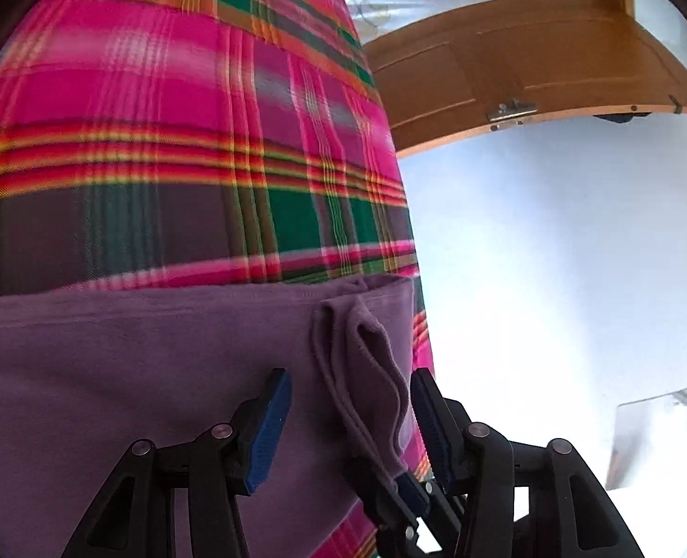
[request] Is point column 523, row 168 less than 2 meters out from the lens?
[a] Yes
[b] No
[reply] [a]
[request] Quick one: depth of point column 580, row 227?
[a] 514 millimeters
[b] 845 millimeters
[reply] [b]
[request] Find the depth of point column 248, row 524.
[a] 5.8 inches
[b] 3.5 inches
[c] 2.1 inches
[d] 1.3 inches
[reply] [b]
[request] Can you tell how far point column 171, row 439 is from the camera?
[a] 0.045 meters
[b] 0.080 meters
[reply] [b]
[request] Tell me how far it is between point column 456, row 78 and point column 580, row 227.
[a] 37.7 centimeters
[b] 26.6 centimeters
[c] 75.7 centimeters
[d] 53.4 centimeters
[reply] [c]
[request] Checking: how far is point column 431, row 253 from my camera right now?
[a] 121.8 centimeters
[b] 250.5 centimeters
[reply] [a]
